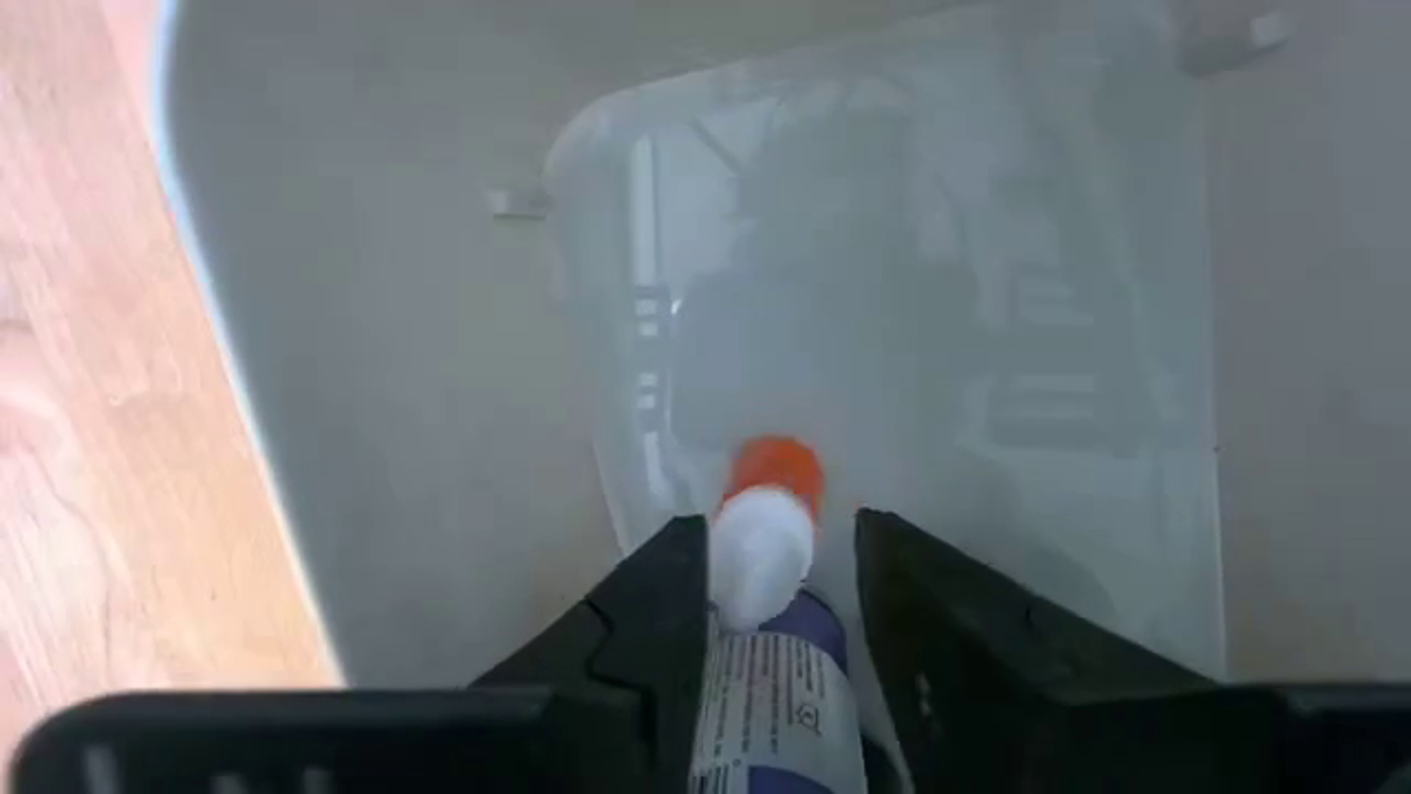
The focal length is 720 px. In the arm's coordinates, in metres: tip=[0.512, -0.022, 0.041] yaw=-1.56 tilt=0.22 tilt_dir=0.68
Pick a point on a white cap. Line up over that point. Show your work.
White cap: pixel (750, 554)
Where the gripper would land: (777, 529)
Gap right in the picture ≈ -0.003 m
Gap up in the picture ≈ 0.002 m
Picture right, in the arm's axes = (cos(yaw), sin(yaw)) = (cos(-1.56), sin(-1.56)) = (0.011, -1.000)
Picture up, in the arm's axes = (-sin(yaw), cos(yaw)) = (1.000, 0.011)
Move = gap right × picture right + gap up × picture up = -0.003 × (0.011, -1.000) + 0.002 × (1.000, 0.011) = (0.002, 0.003) m
Target = tip + move = (0.512, -0.022) + (0.002, 0.003) = (0.514, -0.019) m
Length of the move = √(0.002² + 0.003²) = 0.004 m
Lined up before moving (within 0.02 m)? 0.004 < 0.02, so yes
